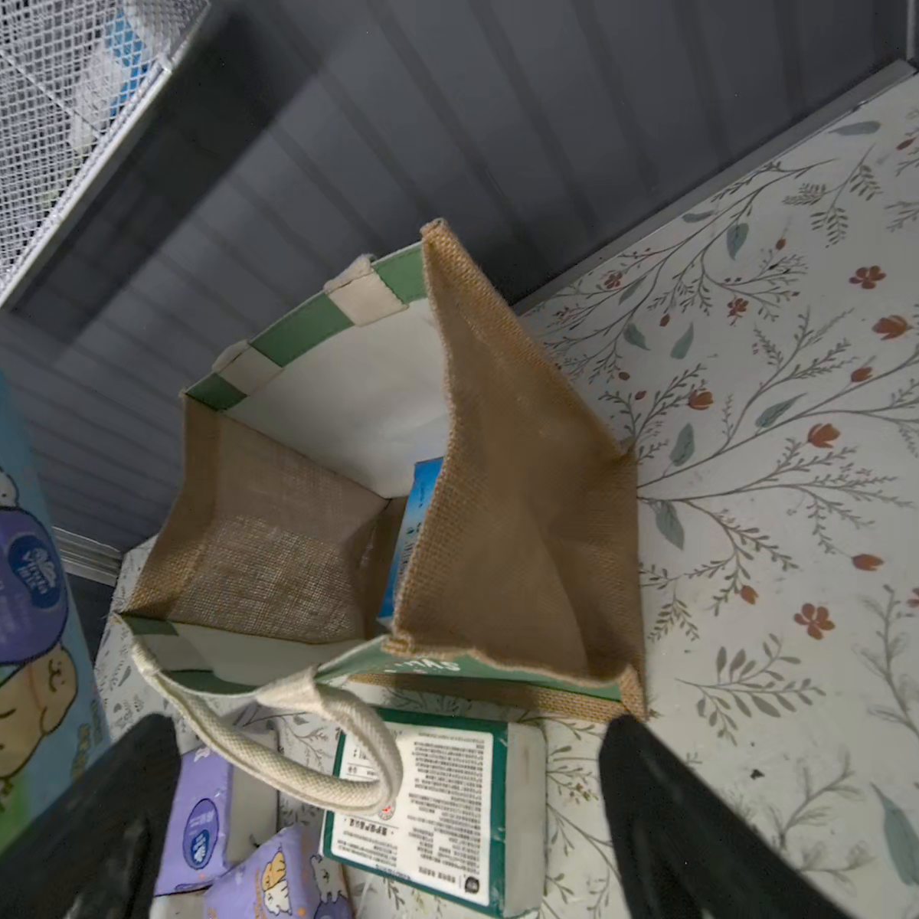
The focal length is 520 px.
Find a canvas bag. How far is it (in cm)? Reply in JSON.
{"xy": [403, 371], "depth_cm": 33.5}
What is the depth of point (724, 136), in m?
0.425
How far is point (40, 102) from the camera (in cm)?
29.8
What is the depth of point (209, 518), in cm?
34.1
